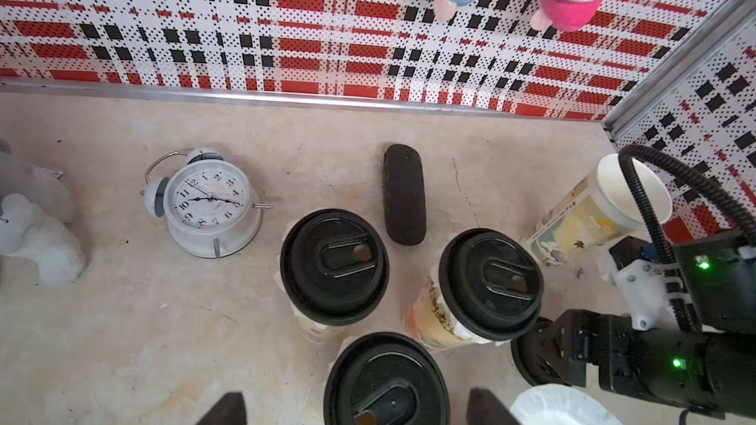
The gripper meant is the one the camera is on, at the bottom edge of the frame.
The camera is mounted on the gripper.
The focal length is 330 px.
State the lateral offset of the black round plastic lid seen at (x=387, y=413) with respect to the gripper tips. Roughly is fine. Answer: 2 centimetres right
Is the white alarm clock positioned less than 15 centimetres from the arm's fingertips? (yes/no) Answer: no
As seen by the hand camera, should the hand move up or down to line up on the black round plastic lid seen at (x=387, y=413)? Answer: down
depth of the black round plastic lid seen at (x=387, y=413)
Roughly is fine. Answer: 21 centimetres
